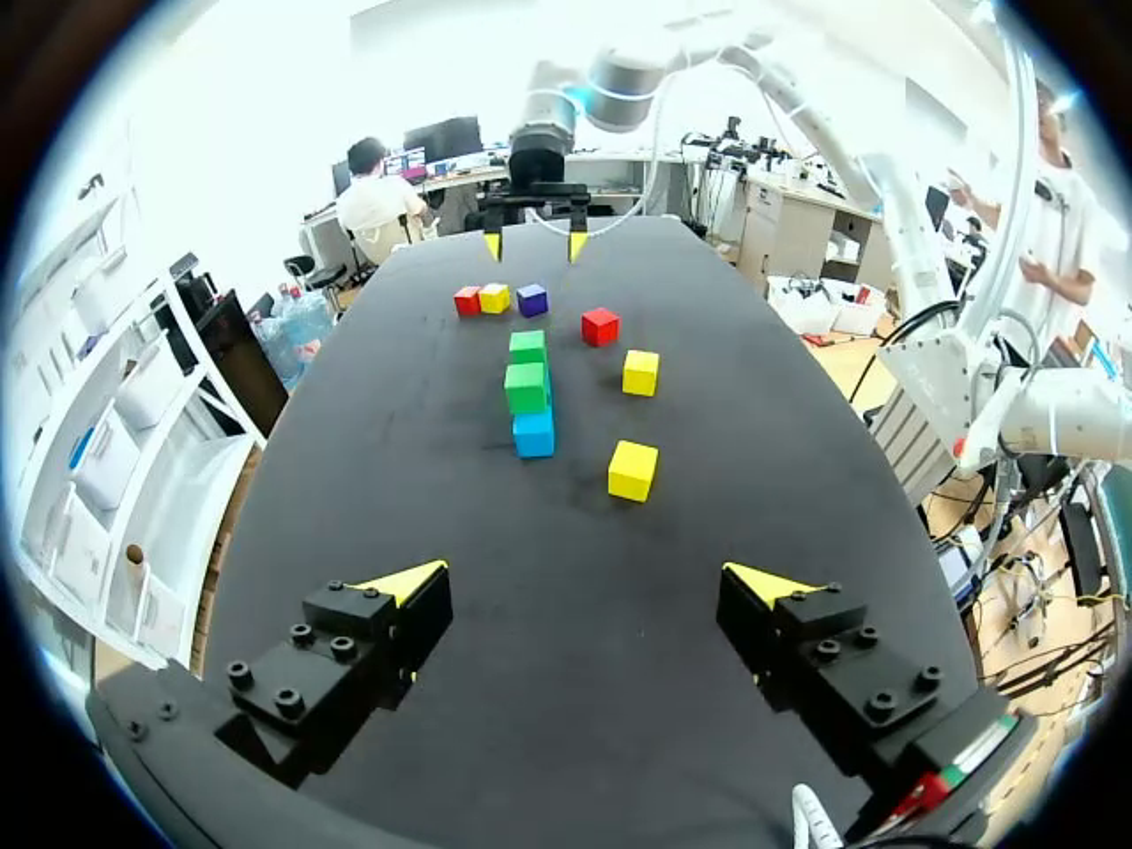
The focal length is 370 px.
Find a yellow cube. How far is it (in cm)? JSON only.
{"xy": [634, 460], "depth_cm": 27.0}
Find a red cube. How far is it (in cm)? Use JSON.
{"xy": [598, 322], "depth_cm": 39.7}
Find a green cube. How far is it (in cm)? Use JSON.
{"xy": [524, 384], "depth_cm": 28.5}
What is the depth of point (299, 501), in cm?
28.1
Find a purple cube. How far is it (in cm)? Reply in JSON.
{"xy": [533, 296], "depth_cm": 44.8}
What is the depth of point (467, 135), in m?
2.071
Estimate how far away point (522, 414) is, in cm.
29.9
